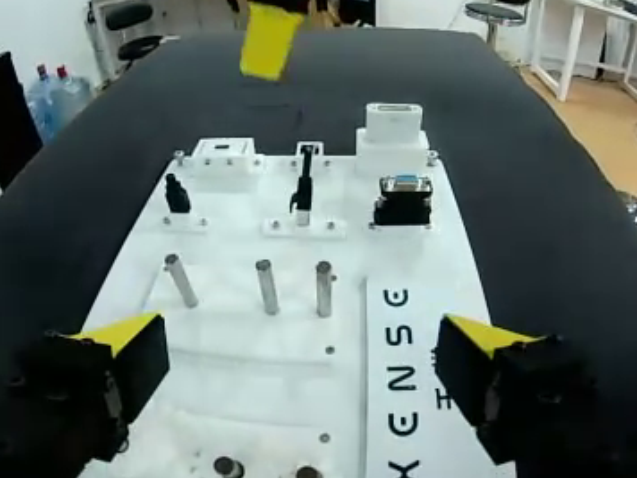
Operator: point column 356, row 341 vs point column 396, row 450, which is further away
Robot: point column 356, row 341
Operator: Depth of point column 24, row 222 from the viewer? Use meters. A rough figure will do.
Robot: 0.29
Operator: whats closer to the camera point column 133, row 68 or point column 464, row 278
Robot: point column 464, row 278
